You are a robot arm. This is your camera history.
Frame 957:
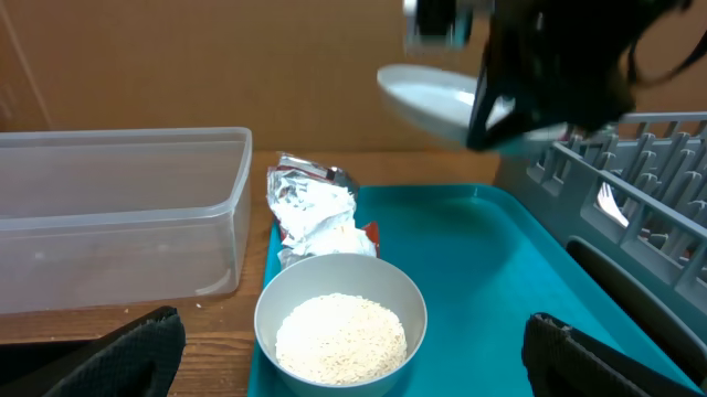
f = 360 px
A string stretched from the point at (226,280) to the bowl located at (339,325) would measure 11.1 centimeters.
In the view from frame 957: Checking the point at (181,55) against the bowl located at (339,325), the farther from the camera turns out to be the point at (181,55).
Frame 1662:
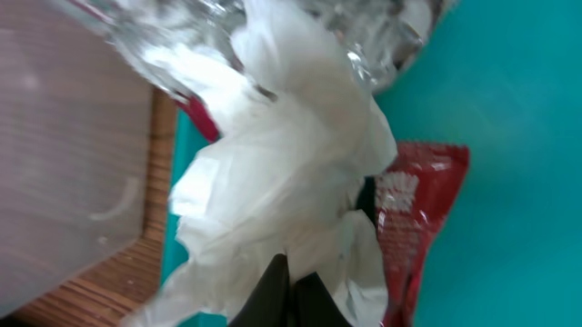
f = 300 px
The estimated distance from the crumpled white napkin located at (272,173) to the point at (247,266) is 3.4 centimeters.
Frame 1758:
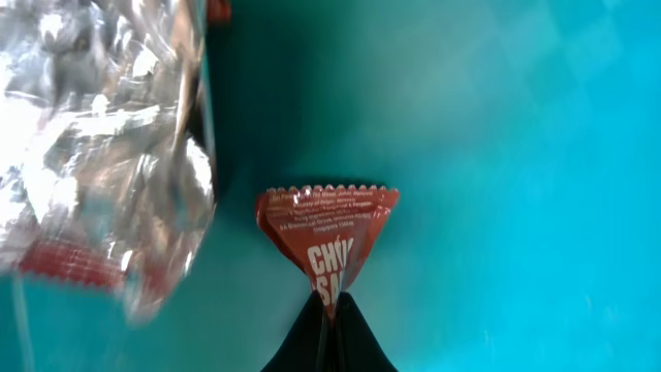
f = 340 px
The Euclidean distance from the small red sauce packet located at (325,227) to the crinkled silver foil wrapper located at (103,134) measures 6.0 centimeters.
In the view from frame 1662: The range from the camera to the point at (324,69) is 9.7 centimeters.
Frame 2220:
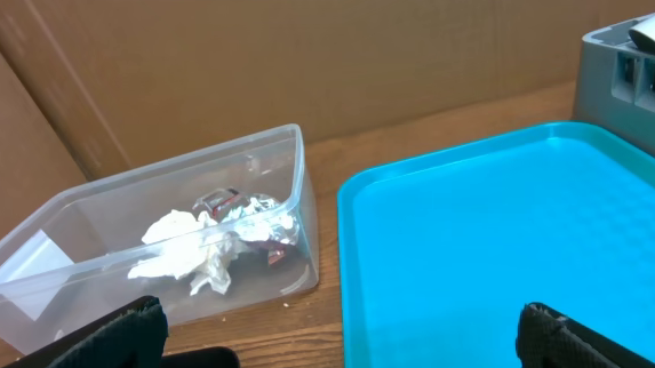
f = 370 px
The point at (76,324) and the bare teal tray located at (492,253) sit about 36.9 centimeters from each other.
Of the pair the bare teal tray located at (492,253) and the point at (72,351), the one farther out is the bare teal tray located at (492,253).
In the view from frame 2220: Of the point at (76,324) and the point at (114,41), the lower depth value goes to the point at (76,324).
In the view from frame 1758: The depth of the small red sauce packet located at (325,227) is 9.3 centimeters.
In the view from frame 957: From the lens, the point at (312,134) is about 61.2 centimeters away.
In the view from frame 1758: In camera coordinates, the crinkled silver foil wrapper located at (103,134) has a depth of 7.9 centimeters.
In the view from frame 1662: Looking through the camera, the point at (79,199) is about 17.4 centimeters away.
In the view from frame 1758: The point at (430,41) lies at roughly 8.8 centimeters from the camera.
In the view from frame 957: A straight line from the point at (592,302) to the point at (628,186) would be 10.8 centimeters long.
